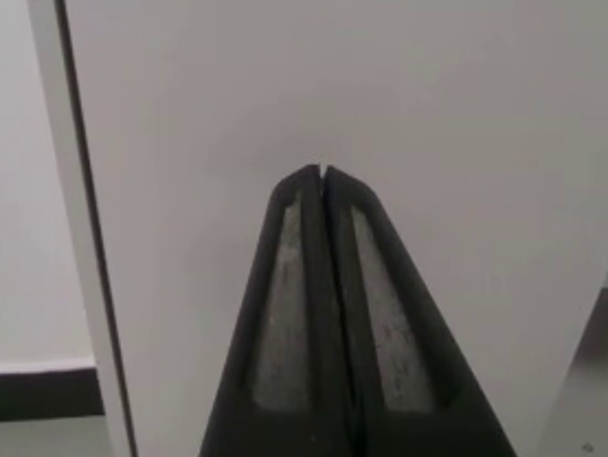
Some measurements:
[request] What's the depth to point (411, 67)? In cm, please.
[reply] Depth: 23.4 centimeters.
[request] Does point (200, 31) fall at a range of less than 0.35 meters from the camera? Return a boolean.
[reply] True
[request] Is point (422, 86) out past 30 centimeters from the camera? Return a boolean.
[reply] False
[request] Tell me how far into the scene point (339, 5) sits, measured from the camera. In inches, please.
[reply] Around 8.5 inches.
